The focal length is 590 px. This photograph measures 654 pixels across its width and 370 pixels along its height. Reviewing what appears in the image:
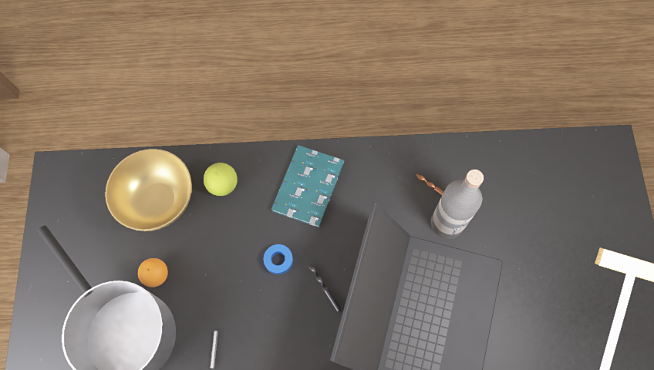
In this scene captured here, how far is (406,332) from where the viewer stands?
126.3 centimetres

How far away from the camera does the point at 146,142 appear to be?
2348mm

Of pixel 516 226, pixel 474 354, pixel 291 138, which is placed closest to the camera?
pixel 474 354

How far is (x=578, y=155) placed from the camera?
4.602 ft

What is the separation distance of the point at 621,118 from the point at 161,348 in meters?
1.969

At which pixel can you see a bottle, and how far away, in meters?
[457,206], 1.154 meters

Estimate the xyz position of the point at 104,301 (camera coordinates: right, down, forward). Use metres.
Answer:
(-0.485, 0.253, 1.293)

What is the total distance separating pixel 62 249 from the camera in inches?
48.21

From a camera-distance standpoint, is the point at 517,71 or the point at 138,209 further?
the point at 517,71

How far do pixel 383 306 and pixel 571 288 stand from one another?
421 millimetres

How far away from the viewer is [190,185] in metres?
1.321

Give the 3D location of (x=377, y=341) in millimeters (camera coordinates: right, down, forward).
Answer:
(105, 325, 1229)

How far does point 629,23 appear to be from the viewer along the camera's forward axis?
247.5 cm

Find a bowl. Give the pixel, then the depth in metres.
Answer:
[148,190], 1.396 metres

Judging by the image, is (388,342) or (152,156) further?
(152,156)

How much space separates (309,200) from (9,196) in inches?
59.00

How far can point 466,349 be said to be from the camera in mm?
1250

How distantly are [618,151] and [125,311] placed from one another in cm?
119.3

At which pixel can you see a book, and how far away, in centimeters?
[308, 186], 137.8 centimeters

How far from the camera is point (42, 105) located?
2.414 metres
